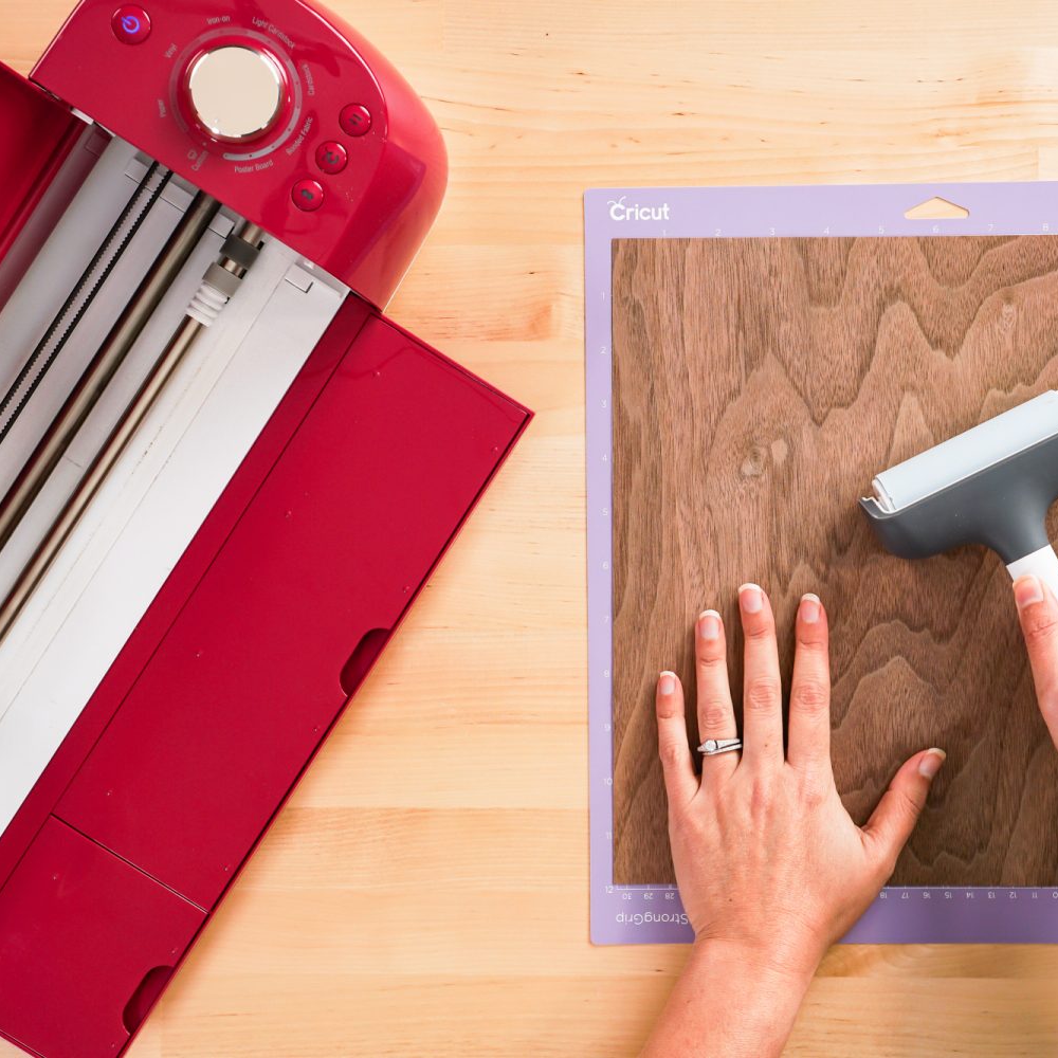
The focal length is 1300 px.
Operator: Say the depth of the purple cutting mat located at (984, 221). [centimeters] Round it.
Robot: Close to 64 centimeters.
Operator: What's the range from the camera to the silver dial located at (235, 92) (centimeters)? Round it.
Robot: Depth: 48 centimeters.
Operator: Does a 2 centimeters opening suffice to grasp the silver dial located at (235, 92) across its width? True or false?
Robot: false
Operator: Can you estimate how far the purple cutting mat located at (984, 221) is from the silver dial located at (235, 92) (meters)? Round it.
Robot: Somewhere around 0.36 meters.
